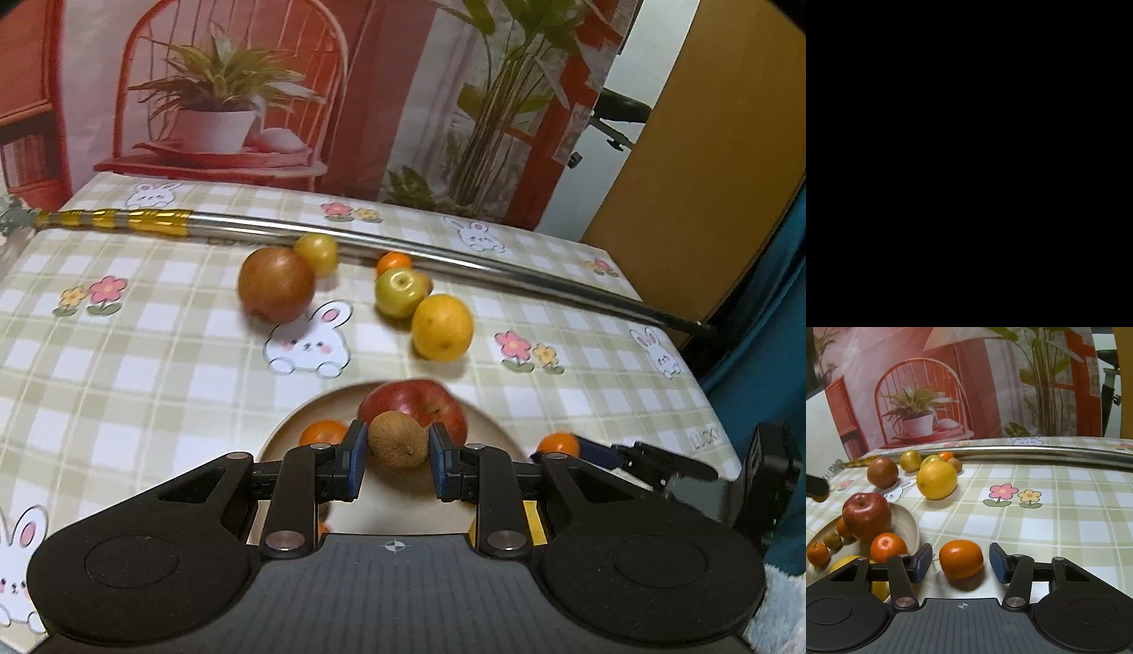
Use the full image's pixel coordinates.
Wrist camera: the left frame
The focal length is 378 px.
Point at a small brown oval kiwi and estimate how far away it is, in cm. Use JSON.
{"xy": [397, 445], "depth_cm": 13.9}
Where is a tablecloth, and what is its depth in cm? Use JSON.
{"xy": [126, 362], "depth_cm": 24.1}
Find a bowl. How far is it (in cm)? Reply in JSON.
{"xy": [298, 428], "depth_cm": 23.1}
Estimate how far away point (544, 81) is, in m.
0.553
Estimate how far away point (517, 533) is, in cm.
6.2
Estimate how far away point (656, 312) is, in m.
0.492
